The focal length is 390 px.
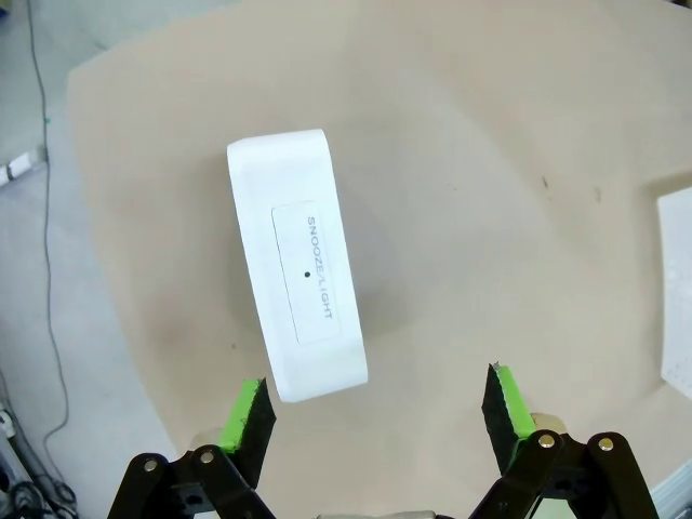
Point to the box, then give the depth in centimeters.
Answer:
(297,265), 17.6 centimeters

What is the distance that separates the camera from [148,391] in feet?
0.81

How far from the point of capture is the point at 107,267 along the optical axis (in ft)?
0.75

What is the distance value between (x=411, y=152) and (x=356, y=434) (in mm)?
203

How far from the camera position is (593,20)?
0.792 ft

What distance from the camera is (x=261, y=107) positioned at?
22.5cm

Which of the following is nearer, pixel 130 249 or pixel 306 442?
pixel 130 249

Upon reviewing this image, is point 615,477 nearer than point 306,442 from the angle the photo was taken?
Yes

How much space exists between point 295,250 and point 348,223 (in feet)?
0.26

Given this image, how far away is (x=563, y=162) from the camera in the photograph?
260mm

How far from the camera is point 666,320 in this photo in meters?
0.30

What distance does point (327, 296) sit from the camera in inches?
7.10

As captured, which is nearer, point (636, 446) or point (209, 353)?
point (209, 353)

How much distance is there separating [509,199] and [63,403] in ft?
1.30

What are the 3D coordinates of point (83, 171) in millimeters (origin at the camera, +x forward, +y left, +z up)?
(213, 181, 72)

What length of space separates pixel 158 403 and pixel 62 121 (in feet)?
0.72

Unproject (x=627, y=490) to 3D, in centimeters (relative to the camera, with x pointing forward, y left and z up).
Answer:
(6.8, -6.7, -5.1)

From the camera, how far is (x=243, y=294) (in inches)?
9.64
